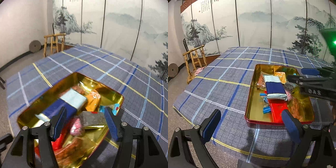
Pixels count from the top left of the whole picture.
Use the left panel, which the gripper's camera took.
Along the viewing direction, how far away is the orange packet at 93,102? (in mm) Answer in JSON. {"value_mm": 196}
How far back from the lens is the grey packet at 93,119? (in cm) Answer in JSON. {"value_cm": 15.4}
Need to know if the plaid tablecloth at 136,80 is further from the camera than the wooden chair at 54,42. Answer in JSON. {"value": false}
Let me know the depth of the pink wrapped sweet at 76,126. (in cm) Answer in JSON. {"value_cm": 15.7}
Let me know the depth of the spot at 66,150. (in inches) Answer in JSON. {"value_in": 4.4}
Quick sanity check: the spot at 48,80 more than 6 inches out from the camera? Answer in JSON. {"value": true}
